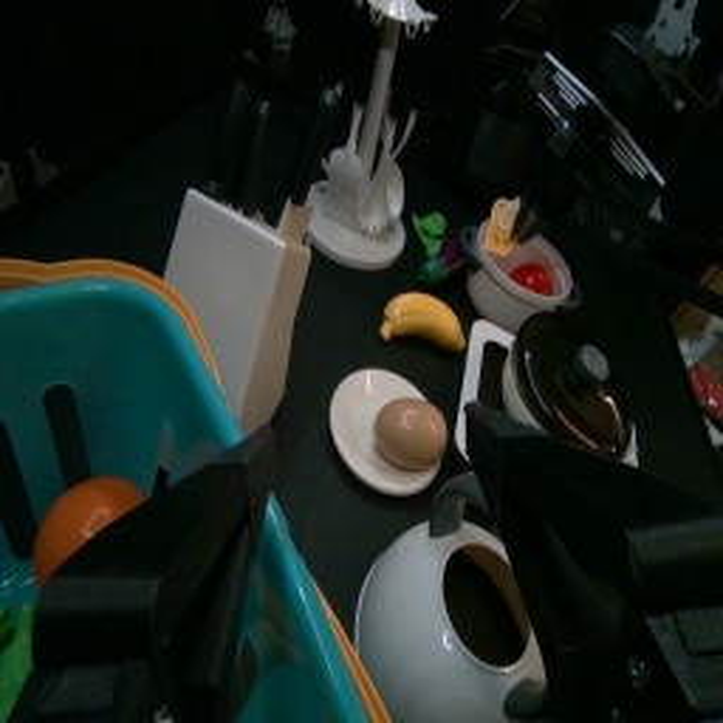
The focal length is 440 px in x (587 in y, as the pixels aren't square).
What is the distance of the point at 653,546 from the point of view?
73 mm

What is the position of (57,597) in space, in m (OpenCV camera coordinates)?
(-0.049, 0.028, 0.070)

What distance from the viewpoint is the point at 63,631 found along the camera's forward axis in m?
0.07

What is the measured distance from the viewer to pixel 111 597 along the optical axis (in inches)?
2.74

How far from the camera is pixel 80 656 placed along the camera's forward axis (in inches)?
2.70

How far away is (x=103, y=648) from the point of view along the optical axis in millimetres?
69

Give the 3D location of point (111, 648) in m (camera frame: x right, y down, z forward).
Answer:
(-0.039, 0.033, 0.069)

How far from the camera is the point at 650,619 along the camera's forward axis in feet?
0.23

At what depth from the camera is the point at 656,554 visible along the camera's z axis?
0.07m

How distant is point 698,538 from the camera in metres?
0.07

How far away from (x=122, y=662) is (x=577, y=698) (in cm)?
9.3

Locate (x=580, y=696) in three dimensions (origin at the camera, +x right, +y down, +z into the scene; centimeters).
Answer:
(4.9, 5.6, 9.8)

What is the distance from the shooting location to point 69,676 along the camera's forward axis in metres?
0.07
